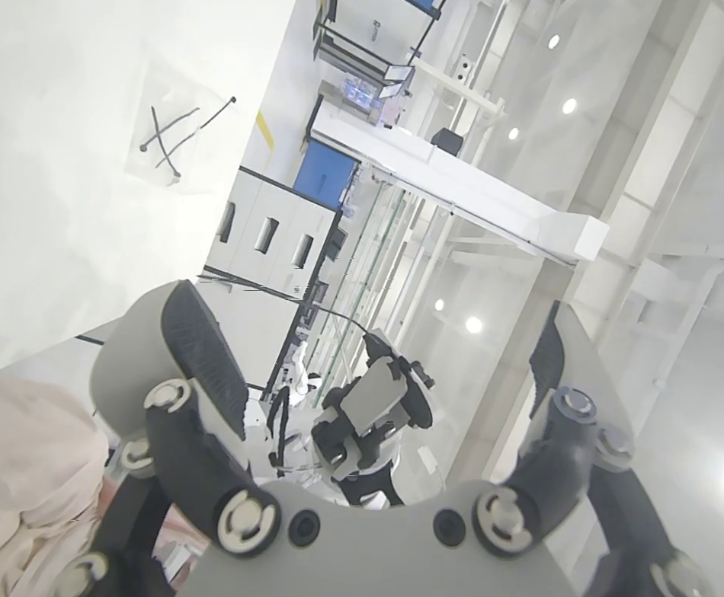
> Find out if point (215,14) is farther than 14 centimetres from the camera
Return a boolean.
true
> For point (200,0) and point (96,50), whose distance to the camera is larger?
point (200,0)
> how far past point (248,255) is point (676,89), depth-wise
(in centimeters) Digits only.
198
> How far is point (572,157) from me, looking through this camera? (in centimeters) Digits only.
381
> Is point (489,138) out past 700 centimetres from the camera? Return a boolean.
false
